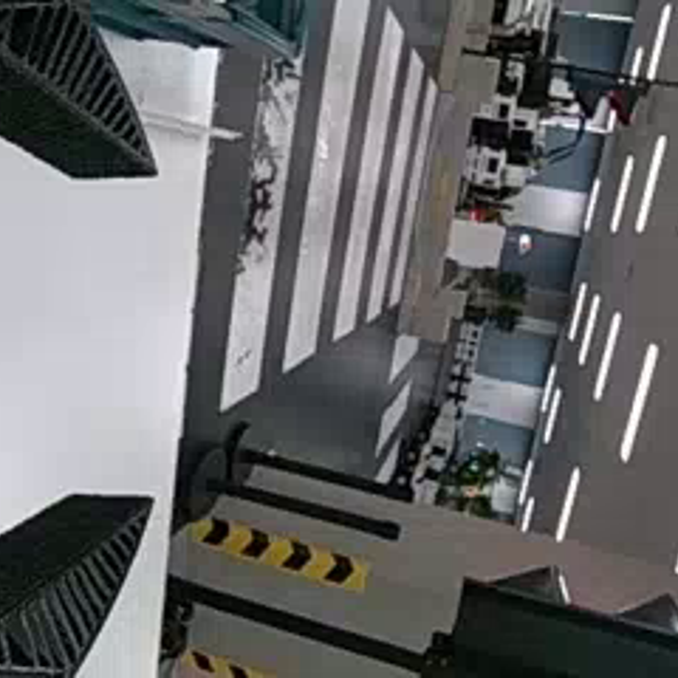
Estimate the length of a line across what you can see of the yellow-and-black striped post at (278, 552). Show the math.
Physical size ≈ 78.0 cm
Endpoints: (194, 526), (364, 579)
Size in pixels = sqrt((364 - 194)^2 + (579 - 526)^2) = 178 px
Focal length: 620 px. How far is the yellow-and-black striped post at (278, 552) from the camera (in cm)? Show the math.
Distance = focal length * physical size / size in pixels = 620 * 78.0 / 178 = 271.7 cm
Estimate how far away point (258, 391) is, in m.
3.137
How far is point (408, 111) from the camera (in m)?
5.052
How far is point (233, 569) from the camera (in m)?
2.632
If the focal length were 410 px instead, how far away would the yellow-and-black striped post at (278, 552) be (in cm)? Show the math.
Distance = focal length * physical size / size in pixels = 410 * 78.0 / 178 = 179.7 cm
